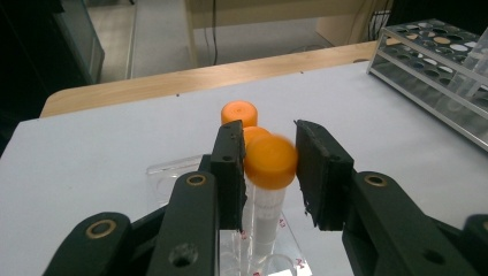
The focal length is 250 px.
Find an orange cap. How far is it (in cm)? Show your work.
Position in the image: (239, 109)
Opposite edges: (221, 113), (257, 113)
Size in the image = 257 - 221 = 36 px
Physical size ≈ 1.9 cm
Distance from the camera = focal length * physical size / size in the image = 250 * 1.9 / 36 = 13.2 cm
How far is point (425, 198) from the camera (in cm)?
23.9
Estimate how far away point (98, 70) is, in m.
1.580
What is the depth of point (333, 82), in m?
0.386
